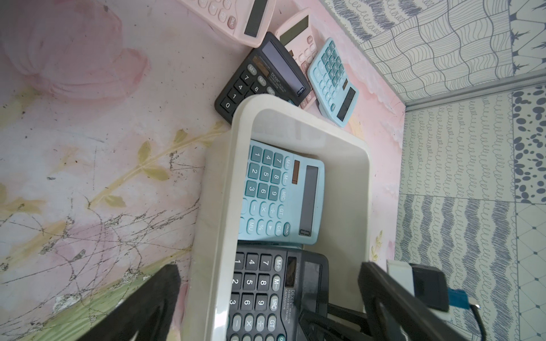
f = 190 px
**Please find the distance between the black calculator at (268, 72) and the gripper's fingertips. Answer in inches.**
11.5 inches

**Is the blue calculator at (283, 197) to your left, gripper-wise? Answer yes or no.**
no

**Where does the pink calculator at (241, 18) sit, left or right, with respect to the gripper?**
left

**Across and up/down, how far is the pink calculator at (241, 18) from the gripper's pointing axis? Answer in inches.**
left by 1.6 inches, up by 5.6 inches

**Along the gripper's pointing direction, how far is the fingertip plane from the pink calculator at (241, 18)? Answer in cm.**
28.6 centimetres

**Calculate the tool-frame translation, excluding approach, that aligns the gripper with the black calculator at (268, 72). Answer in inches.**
left by 0.1 inches, up by 2.9 inches

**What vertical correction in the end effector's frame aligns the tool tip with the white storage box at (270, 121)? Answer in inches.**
up by 1.5 inches

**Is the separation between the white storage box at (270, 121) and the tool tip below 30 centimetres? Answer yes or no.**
yes

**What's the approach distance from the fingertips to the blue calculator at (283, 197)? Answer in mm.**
160 millimetres

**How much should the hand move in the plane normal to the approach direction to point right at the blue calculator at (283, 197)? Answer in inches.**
right by 0.8 inches, down by 2.7 inches

